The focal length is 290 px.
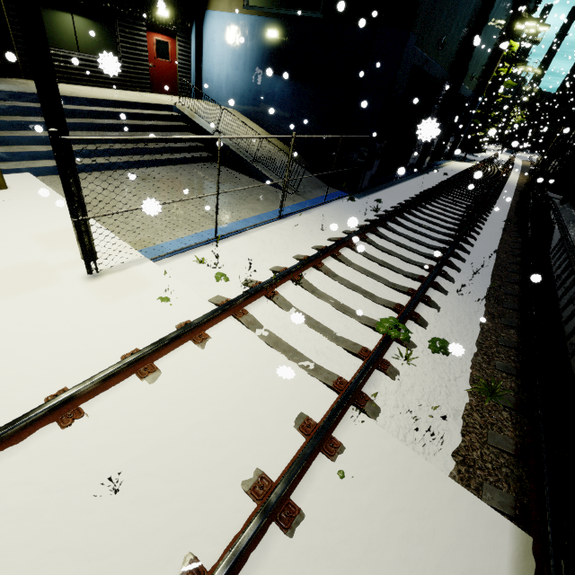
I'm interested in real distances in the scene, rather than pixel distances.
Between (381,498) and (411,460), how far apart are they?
573mm

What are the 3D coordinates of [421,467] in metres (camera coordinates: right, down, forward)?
(1.41, 1.89, 3.02)

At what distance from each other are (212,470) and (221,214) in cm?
620

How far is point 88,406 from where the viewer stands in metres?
2.90

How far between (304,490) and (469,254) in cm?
806

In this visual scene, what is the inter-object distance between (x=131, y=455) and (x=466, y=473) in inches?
138

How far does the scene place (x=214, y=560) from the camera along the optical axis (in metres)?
2.17

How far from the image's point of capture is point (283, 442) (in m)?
2.97

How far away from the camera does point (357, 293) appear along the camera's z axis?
557 centimetres

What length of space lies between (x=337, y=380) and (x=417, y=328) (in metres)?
2.14

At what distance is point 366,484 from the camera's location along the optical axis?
9.13 feet

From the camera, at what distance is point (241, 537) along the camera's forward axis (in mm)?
2166

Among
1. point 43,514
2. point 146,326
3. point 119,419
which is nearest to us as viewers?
point 43,514

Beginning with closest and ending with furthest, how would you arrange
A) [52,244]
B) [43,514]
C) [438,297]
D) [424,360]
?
1. [43,514]
2. [424,360]
3. [52,244]
4. [438,297]

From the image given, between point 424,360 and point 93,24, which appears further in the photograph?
point 93,24

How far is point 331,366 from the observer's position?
13.1 feet

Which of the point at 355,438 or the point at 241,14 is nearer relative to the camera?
the point at 355,438

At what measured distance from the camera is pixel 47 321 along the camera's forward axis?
365cm

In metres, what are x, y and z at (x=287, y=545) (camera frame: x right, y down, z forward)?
(0.00, 2.08, 2.31)

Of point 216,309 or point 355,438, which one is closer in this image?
point 355,438

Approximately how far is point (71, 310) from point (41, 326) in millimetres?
375

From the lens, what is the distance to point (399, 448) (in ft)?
10.3

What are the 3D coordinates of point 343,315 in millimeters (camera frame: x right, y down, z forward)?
(967, 488, 4953)
